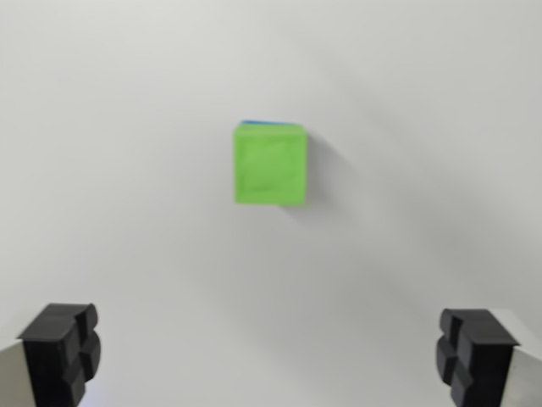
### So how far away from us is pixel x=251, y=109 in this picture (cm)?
39.9

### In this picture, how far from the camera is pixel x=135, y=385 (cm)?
47.7

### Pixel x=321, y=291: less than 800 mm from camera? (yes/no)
Yes

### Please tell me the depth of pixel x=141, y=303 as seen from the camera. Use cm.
45.1

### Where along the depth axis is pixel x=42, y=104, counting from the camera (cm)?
39.7

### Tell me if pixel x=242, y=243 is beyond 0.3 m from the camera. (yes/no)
Yes

